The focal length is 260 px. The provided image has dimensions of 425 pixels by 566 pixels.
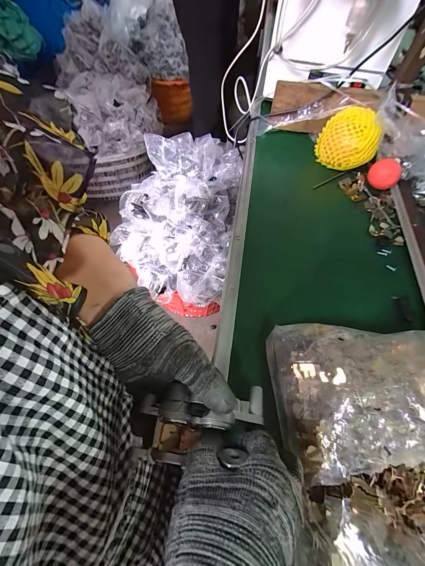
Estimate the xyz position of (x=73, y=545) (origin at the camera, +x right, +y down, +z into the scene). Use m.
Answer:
(-0.102, 0.193, 0.192)

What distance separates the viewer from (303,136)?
554 millimetres

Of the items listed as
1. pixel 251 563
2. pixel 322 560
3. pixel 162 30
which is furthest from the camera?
pixel 162 30

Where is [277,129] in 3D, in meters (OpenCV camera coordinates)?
(0.135, -0.318, 0.541)

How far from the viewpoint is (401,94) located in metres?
0.495

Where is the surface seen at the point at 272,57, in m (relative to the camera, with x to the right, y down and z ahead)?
(0.124, -0.465, 0.539)

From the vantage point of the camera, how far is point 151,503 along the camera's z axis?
289 mm

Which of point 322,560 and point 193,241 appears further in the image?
point 193,241

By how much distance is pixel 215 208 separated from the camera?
72.6cm

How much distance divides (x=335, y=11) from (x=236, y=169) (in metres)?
0.358

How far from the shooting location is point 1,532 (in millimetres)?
125

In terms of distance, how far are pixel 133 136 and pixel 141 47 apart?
92.3 centimetres

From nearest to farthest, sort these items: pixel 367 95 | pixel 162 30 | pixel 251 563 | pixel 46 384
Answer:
1. pixel 251 563
2. pixel 46 384
3. pixel 367 95
4. pixel 162 30

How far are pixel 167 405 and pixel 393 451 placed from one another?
0.599 ft

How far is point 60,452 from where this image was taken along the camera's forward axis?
0.581 ft

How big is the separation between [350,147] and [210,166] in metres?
0.415

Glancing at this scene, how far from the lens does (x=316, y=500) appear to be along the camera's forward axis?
215mm

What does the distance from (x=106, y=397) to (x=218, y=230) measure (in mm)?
599

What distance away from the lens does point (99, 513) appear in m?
0.198

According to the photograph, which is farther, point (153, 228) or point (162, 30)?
point (162, 30)

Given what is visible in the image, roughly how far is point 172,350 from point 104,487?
0.383 ft

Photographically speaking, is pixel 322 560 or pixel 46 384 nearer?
pixel 46 384

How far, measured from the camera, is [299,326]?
0.311 m
